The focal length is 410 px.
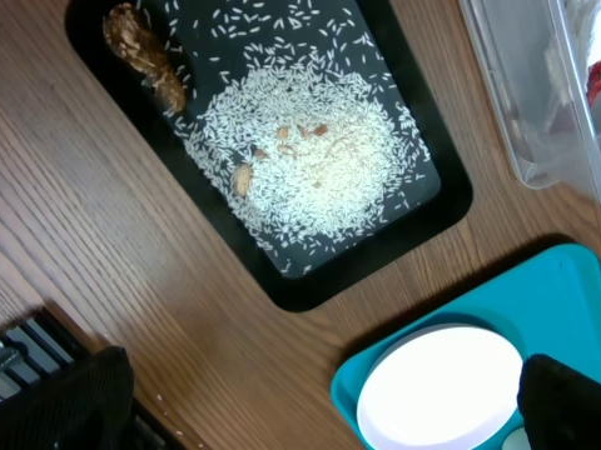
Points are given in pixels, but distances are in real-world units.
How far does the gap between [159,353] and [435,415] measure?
308 millimetres

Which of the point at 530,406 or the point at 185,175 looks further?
the point at 185,175

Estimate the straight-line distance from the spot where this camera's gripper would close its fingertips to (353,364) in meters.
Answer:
0.334

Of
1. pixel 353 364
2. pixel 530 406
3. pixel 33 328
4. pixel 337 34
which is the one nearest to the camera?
pixel 530 406

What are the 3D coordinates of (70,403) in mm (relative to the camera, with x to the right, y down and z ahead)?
(-41, 32, 76)

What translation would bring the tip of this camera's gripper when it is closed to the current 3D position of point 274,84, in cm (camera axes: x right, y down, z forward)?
(-2.5, -14.0, 21.2)

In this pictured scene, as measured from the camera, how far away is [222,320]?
38.2 cm

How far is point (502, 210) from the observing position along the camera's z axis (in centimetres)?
37.0

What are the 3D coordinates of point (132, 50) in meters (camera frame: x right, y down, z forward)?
(-0.108, -0.112, 0.269)

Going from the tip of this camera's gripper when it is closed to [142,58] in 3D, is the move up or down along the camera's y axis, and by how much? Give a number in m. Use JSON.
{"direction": "up", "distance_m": 0.143}

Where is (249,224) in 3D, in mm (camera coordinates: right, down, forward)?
(-42, 0, 347)

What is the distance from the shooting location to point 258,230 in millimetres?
350

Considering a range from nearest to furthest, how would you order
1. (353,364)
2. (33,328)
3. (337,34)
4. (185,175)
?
1. (337,34)
2. (185,175)
3. (33,328)
4. (353,364)

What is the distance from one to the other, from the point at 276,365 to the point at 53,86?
0.303 meters

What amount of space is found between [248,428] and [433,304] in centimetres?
23.6

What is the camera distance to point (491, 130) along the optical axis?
340mm

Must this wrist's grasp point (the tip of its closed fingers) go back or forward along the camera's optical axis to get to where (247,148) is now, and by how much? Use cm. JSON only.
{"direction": "forward", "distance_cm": 22.7}

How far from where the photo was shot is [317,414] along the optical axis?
17.29 inches

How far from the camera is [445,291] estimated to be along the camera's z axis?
0.398 m

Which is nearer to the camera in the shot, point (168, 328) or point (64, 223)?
point (64, 223)

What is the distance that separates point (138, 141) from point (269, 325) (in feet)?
0.652

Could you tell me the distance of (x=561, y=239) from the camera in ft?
1.277

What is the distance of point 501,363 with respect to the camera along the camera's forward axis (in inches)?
16.71

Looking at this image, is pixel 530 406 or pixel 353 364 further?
pixel 353 364

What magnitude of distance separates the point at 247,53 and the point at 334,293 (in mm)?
209

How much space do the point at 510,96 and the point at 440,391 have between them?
31.5 cm

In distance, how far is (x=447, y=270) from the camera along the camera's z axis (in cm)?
38.8
